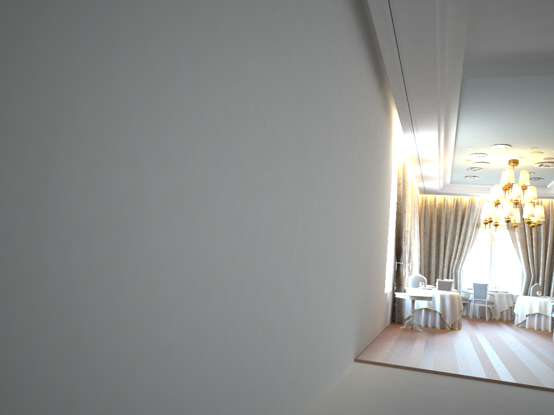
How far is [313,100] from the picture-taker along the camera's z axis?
13.2 ft

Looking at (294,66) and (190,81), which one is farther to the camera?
(294,66)

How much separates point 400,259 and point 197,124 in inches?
406

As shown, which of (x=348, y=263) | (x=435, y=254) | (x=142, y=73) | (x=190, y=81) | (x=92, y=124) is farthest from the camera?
(x=435, y=254)

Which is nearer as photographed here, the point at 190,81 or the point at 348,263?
the point at 190,81

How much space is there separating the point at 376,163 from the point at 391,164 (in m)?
2.32

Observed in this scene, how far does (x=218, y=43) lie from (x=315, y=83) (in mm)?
1846

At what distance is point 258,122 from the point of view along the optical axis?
2877mm

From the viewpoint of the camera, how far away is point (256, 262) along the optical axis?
2960mm

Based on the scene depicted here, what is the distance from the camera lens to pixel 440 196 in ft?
57.3

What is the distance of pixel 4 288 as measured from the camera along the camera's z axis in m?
1.25

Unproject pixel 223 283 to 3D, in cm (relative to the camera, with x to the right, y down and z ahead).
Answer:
(-28, 40, 252)

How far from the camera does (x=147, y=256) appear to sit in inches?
73.1

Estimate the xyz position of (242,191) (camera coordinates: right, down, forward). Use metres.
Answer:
(-0.20, -0.09, 2.69)

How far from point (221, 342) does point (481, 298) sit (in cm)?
1356

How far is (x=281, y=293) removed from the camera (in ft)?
11.3

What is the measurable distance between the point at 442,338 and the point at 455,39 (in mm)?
5914

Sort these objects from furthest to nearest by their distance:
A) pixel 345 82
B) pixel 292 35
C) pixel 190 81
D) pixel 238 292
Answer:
pixel 345 82, pixel 292 35, pixel 238 292, pixel 190 81

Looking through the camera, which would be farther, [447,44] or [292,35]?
[447,44]

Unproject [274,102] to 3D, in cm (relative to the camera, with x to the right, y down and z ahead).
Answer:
(-2, -68, 313)

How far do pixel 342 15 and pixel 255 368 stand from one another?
3.64 m

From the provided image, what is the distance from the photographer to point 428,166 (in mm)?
12759

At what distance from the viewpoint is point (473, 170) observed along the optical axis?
13864 mm
